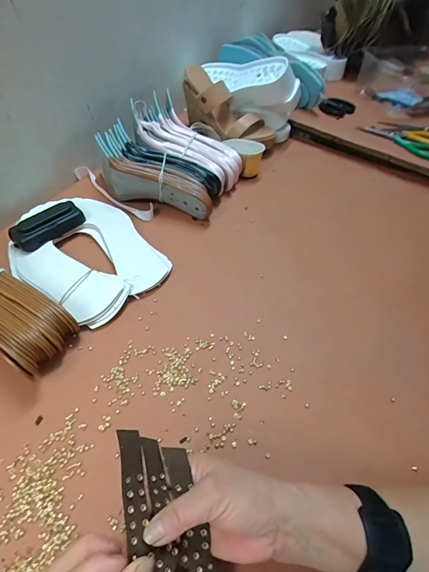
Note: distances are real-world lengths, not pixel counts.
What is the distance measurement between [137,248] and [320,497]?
0.380 metres

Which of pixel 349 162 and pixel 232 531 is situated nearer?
pixel 232 531

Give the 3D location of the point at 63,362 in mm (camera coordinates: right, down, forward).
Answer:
(-185, 93, 396)

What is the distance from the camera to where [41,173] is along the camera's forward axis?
1.783ft

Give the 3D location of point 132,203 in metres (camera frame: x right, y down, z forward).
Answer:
(-0.146, -0.146, 0.575)

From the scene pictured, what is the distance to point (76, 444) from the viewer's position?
341 mm

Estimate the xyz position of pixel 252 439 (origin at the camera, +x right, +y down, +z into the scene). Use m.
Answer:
(0.041, 0.167, 0.352)

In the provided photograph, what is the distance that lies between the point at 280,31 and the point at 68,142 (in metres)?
0.831

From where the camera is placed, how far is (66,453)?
33.5 centimetres

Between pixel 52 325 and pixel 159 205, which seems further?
pixel 159 205

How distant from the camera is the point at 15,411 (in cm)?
35.9

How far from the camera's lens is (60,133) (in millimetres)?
550

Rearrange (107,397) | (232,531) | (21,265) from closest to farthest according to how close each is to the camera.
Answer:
(232,531), (107,397), (21,265)

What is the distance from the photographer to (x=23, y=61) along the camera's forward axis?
45.7 cm

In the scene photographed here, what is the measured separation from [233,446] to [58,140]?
1.807 ft

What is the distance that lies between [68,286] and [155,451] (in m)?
0.272

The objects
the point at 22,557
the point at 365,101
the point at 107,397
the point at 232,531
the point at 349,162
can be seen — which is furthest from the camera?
the point at 365,101

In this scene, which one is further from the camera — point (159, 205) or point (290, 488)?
point (159, 205)

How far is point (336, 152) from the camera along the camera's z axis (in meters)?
0.737

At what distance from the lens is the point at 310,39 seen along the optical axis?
97.1 centimetres

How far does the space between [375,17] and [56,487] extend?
115.1 centimetres

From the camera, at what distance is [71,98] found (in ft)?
1.796

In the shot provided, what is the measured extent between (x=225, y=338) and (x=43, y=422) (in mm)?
229
